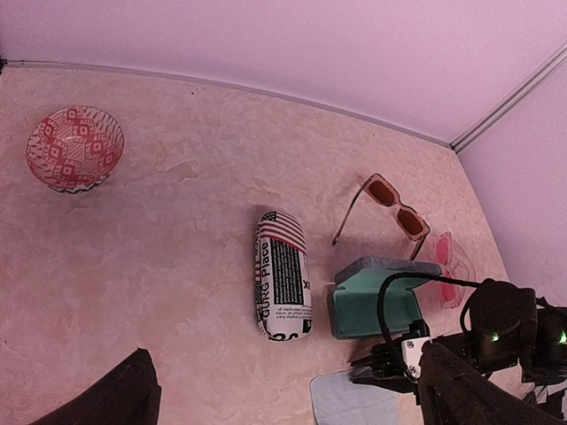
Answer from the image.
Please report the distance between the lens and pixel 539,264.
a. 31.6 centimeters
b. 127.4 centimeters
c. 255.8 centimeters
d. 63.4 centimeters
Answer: d. 63.4 centimeters
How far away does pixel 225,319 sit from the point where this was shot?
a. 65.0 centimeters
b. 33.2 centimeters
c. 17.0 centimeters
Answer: b. 33.2 centimeters
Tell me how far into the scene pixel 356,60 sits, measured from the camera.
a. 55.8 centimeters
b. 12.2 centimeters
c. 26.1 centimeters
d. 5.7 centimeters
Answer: a. 55.8 centimeters
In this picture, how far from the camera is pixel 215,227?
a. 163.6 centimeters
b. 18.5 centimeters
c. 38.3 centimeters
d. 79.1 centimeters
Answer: c. 38.3 centimeters
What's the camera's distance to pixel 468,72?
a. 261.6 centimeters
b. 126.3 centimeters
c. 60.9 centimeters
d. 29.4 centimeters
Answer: c. 60.9 centimeters
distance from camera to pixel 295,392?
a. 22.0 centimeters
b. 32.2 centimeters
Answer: b. 32.2 centimeters
